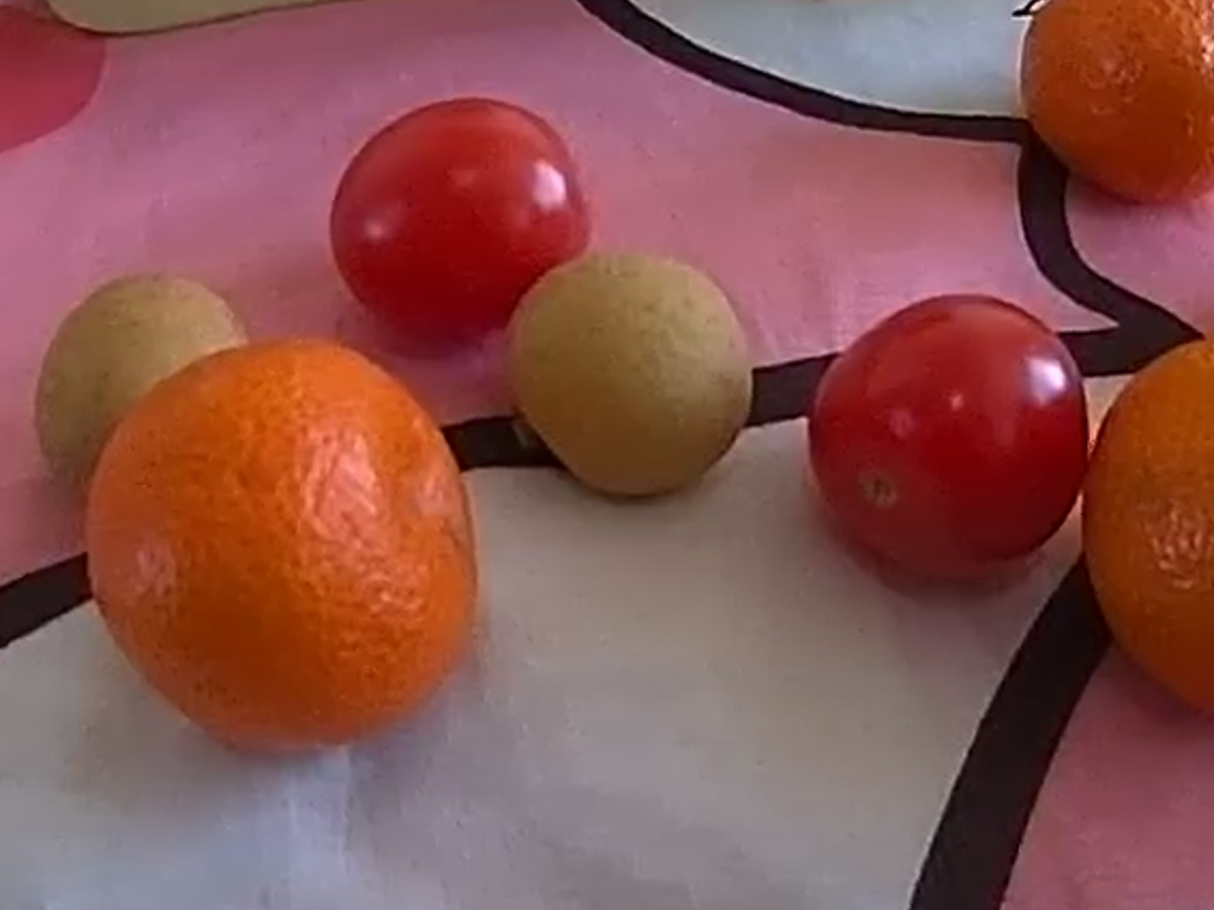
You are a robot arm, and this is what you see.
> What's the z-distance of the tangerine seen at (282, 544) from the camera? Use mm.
Looks like 103 mm.
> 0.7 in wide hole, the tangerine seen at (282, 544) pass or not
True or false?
False.
